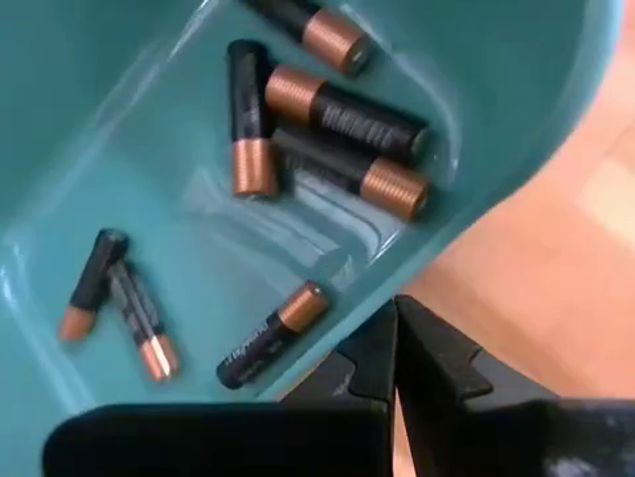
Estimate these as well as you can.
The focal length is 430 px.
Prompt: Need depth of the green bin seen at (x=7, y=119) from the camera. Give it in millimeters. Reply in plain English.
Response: It's roughly 155 mm from the lens.

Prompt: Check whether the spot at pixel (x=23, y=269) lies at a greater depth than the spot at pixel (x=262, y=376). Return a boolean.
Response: true

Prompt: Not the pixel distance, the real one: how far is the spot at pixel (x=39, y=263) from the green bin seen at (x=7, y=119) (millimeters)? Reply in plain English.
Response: I'd say 56 mm.

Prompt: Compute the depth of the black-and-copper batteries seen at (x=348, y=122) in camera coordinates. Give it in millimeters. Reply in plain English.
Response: The black-and-copper batteries seen at (x=348, y=122) sits about 122 mm away.

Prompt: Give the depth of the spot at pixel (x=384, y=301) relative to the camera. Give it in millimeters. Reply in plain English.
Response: 97 mm from the camera.

